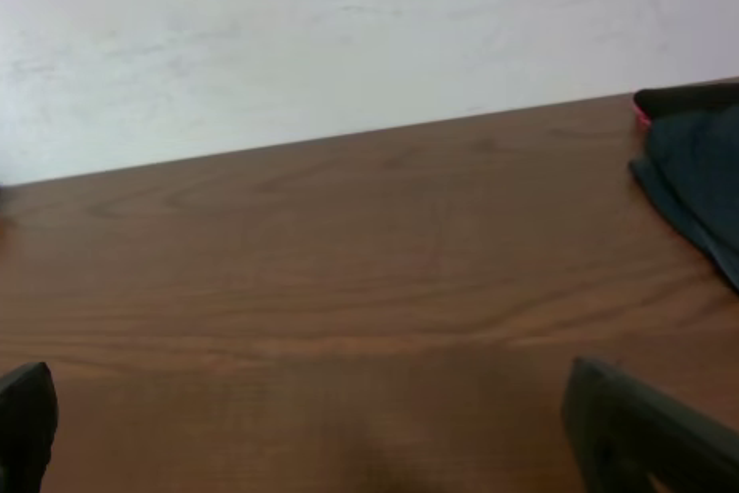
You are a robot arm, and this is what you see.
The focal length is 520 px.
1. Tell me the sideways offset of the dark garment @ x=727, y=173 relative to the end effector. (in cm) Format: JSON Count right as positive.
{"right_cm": 31}
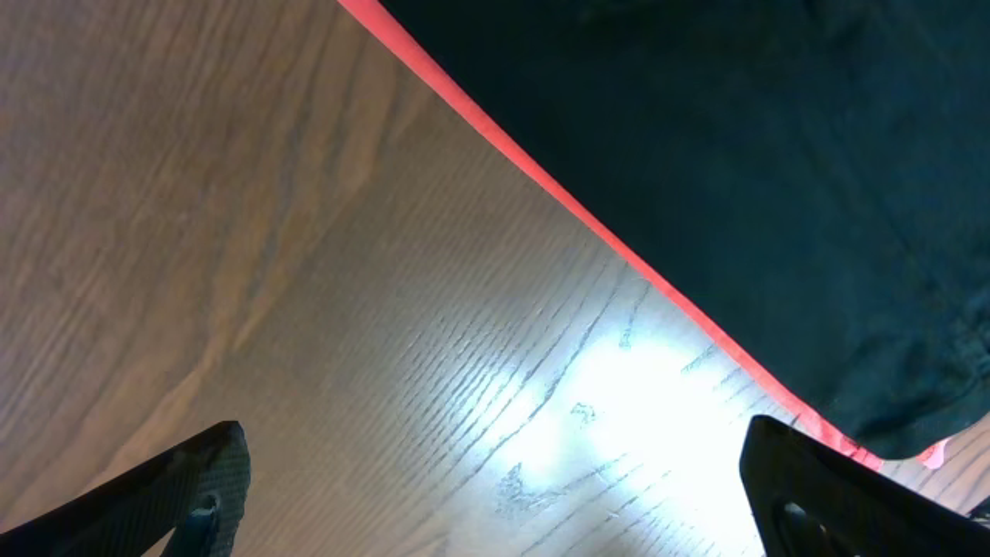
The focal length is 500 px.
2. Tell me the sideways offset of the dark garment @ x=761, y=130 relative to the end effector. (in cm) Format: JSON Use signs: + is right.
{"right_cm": 14}
